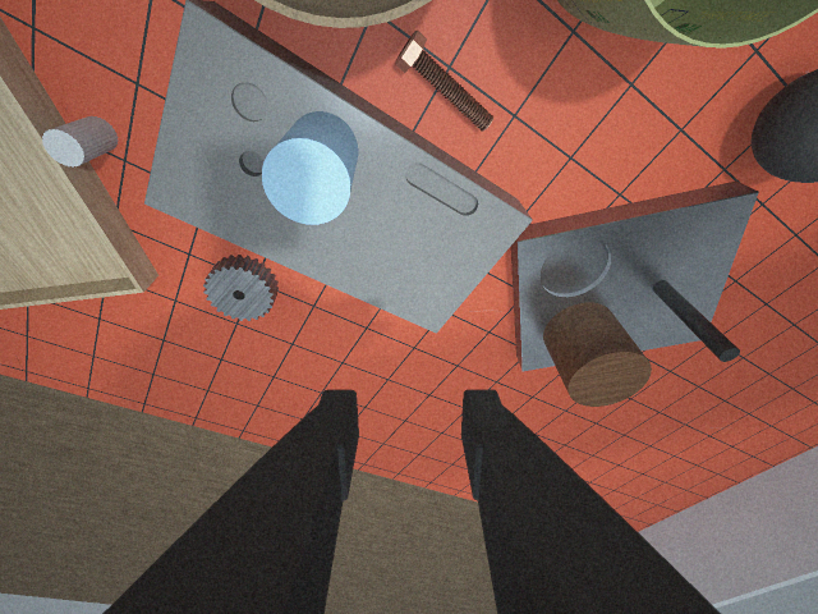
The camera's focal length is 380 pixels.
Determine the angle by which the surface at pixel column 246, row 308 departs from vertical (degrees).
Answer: 90
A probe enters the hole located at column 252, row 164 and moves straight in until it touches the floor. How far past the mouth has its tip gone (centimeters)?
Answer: 0.6
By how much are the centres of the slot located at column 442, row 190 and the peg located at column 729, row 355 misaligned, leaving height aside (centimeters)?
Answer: 17.8
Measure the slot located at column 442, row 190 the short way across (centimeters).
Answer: 1.3
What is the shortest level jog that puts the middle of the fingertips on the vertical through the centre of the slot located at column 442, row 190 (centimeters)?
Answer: 2.6
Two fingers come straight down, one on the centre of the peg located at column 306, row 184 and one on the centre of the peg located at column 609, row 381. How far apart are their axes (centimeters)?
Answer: 22.2
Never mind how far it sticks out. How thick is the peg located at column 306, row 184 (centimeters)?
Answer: 3.4
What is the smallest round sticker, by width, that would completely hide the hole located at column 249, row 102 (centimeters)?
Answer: 1.6
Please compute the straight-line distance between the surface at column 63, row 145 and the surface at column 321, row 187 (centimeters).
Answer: 14.3
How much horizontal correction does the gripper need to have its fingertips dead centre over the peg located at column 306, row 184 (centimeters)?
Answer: 4.9
